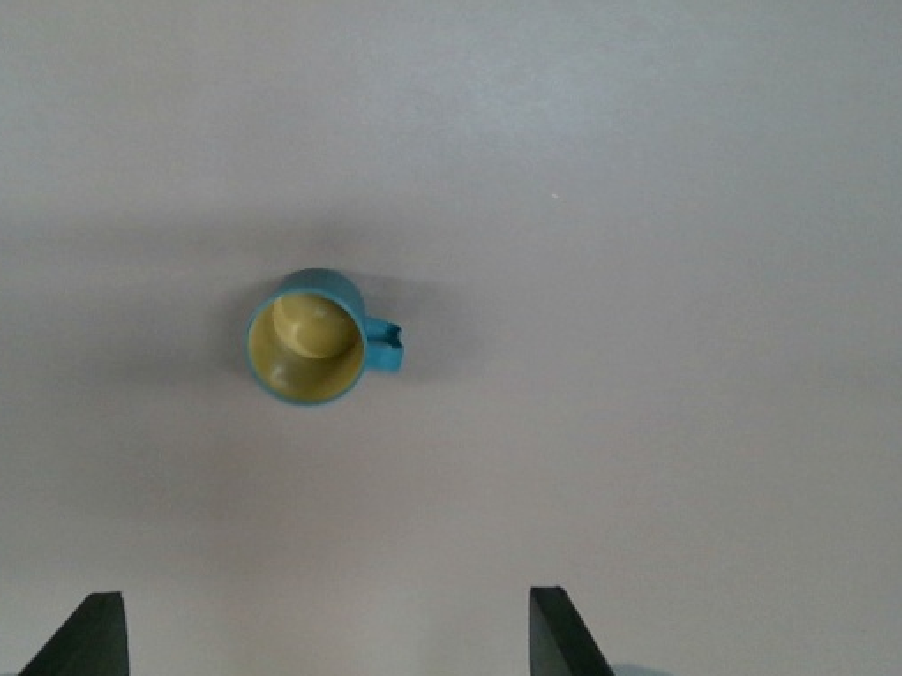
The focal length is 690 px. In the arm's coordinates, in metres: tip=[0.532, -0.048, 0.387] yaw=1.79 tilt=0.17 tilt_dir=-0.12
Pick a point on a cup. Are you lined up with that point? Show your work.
Cup: pixel (311, 345)
Spot straight below the gripper: (381, 294)
Error right in the picture ≈ -0.056 m
Error up in the picture ≈ -0.041 m
Picture right, in the arm's axes = (cos(yaw), sin(yaw)) = (cos(1.79), sin(1.79)) = (-0.217, 0.976)
Picture up, in the arm's axes = (-sin(yaw), cos(yaw)) = (-0.976, -0.217)
Move = error right × picture right + error up × picture up = -0.056 × (-0.217, 0.976) + (-0.041) × (-0.976, -0.217) = (0.052, -0.046) m
Target = tip + move = (0.532, -0.048) + (0.052, -0.046) = (0.584, -0.094) m
Length of the move = √(0.052² + (-0.046)²) = 0.069 m
Lined up (within 0.02 m)? 0.069 ≥ 0.02, so no
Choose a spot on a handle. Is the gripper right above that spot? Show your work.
Handle: pixel (387, 350)
Spot straight below the gripper: (381, 294)
Error right in the picture ≈ 0.007 m
Error up in the picture ≈ -0.024 m
Picture right, in the arm's axes = (cos(yaw), sin(yaw)) = (cos(1.79), sin(1.79)) = (-0.217, 0.976)
Picture up, in the arm's axes = (-sin(yaw), cos(yaw)) = (-0.976, -0.217)
Move = error right × picture right + error up × picture up = 0.007 × (-0.217, 0.976) + (-0.024) × (-0.976, -0.217) = (0.022, 0.012) m
Target = tip + move = (0.532, -0.048) + (0.022, 0.012) = (0.554, -0.036) m
Length of the move = √(0.022² + 0.012²) = 0.025 m
Lined up (within 0.02 m)? 0.025 ≥ 0.02, so no
